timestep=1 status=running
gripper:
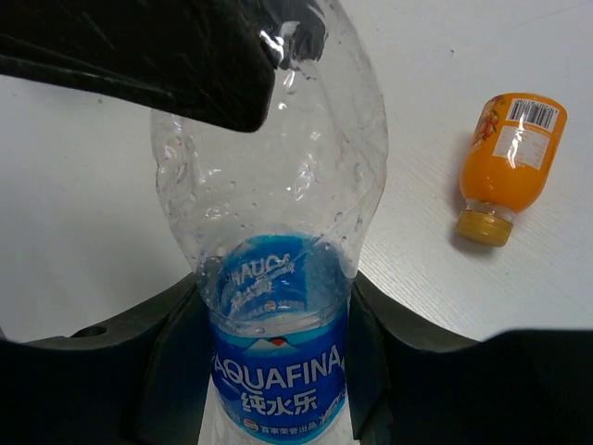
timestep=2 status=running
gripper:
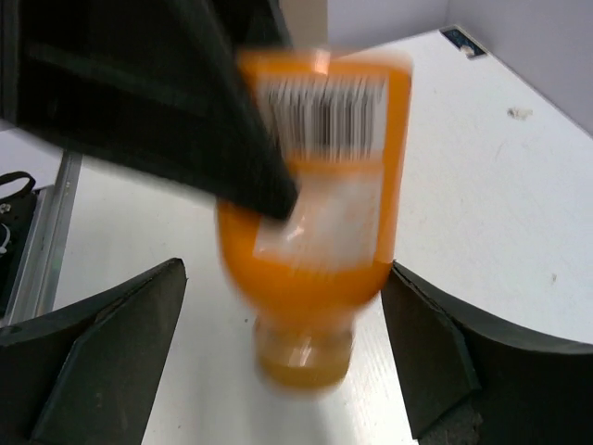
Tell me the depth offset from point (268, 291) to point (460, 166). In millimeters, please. 351
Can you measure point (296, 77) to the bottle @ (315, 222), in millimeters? 40
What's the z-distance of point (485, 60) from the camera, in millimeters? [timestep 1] 387
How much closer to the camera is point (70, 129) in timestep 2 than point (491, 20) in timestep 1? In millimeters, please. 302
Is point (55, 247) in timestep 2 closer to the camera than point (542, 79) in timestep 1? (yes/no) no
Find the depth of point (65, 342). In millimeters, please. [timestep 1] 68
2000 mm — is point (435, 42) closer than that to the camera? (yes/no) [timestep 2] yes
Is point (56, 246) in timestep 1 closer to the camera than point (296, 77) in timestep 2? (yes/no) no
